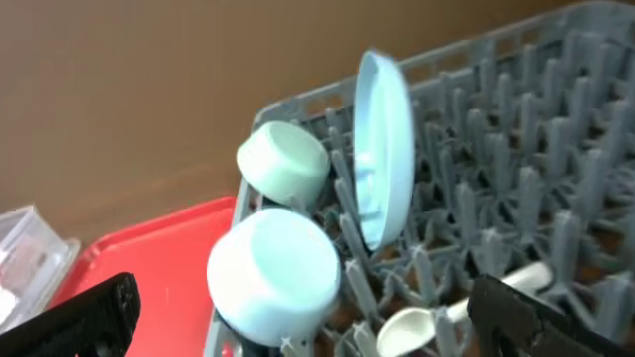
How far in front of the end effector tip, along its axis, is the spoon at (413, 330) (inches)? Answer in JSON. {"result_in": 4.5}
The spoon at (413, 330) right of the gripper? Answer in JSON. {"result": true}
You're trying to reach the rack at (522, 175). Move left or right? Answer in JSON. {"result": "right"}
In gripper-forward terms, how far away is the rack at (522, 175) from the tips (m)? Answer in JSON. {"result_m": 0.191}
